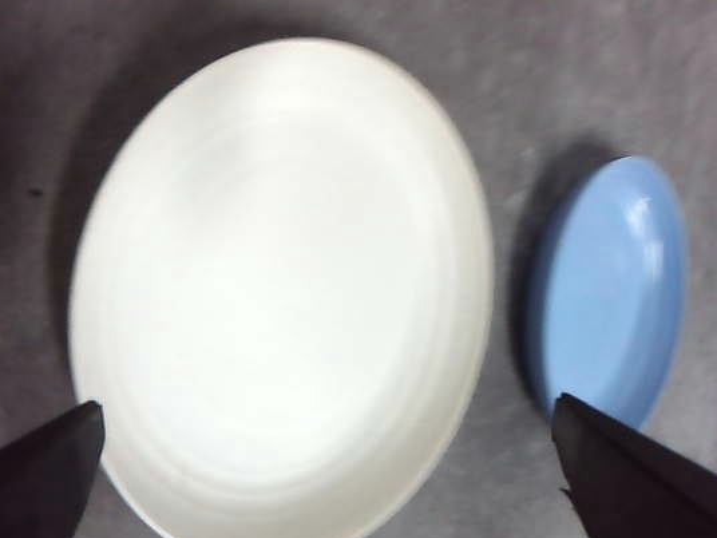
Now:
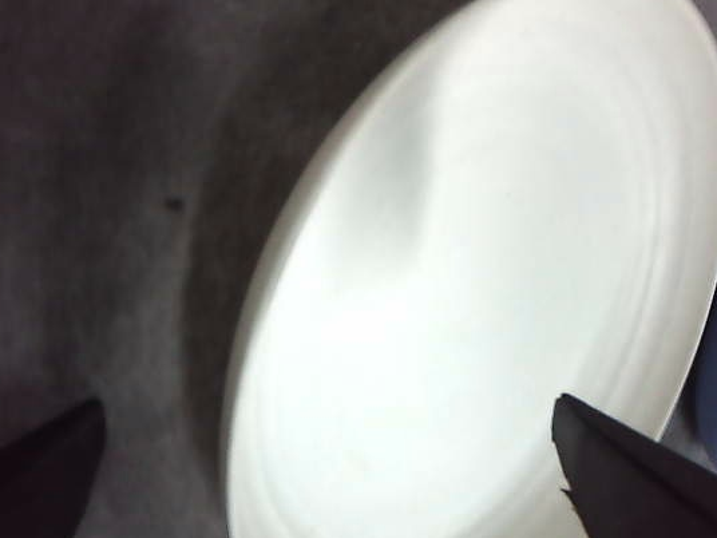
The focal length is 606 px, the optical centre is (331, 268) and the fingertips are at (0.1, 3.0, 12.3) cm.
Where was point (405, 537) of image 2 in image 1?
[257, 466]
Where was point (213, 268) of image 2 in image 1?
[67, 238]
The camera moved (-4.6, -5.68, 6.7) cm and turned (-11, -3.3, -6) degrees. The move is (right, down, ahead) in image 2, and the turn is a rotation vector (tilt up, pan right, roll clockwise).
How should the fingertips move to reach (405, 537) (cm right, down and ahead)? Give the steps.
Same point in image 1: (257, 466)
Lens distortion: small
With the camera's turn undone = (257, 466) rotated by (11, 3.3, 6) degrees = (281, 336)
Parallax in y = 336 - 537 = -201 px
Pixels from centre = 336 - 268 = 68 px
Depth = (focal length · move down - pixels from centre · move ahead) / parallax = (606 · (-5.68) - 68 · 6.7) / (-201) = (-3442.08 - 455.6) / (-201) = -3897.68 / (-201) = 19.4 cm
Right of the camera = (x - centre x) · depth / focal length = (405 - 331) · 19.4 / 606 = 2.4 cm
Down from the camera = (y - centre y) · depth / focal length = (537 - 268) · 19.4 / 606 = 8.6 cm
Offset = (right, down, depth) - fingertips = (2.4, 8.6, 19.4) - (0.1, 3.0, 12.3) = (2.3, 5.6, 7.1) cm
Between the fingers? no
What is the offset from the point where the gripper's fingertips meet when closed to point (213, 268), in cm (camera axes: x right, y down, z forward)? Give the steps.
Same point in image 1: (67, 238)
Lens distortion: small
With the camera's turn undone = (67, 238) rotated by (11, 3.3, 6) degrees = (111, 95)
Parallax in y = 95 - 268 = -173 px
Pixels from centre = 95 - 268 = -173 px
Depth = (focal length · move down - pixels from centre · move ahead) / parallax = (606 · (-5.68) - (-173) · 6.7) / (-173) = (-3442.08 - (-1159.1)) / (-173) = -2282.98 / (-173) = 13.2 cm
Right of the camera = (x - centre x) · depth / focal length = (213 - 331) · 13.2 / 606 = -2.6 cm
Down from the camera = (y - centre y) · depth / focal length = (268 - 268) · 13.2 / 606 = 0.0 cm
Offset = (right, down, depth) - fingertips = (-2.6, 0.0, 13.2) - (0.1, 3.0, 12.3) = (-2.7, -3.0, 0.9) cm
Between the fingers? no
